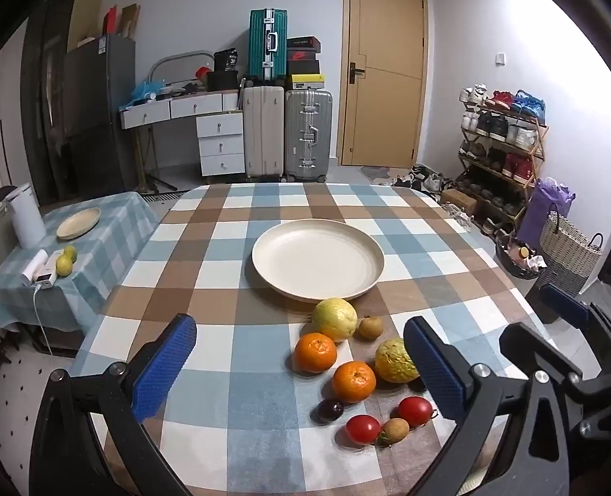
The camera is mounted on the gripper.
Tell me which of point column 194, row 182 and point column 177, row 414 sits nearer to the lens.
point column 177, row 414
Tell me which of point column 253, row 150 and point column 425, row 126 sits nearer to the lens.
point column 253, row 150
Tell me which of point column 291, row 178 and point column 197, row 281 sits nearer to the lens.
point column 197, row 281
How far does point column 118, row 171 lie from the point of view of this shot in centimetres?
156 cm
